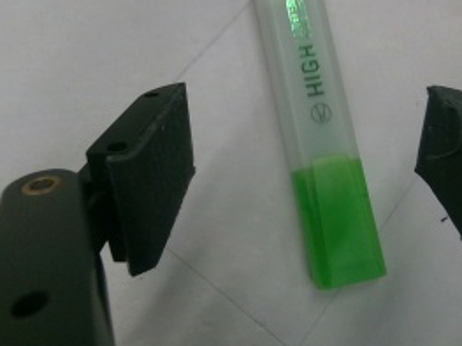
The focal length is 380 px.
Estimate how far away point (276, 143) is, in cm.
13.7
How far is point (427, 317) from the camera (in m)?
0.129
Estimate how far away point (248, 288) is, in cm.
12.6
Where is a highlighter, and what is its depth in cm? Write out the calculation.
Position in the image: (334, 204)
Endpoints: (281, 125), (347, 110)
Span in pixels = sqrt((347 - 281)**2 + (125 - 110)**2) = 68 px
Physical span ~ 2.3 cm
Depth = focal length * physical span / span in pixels = 380 * 2.3 / 68 = 12.9 cm
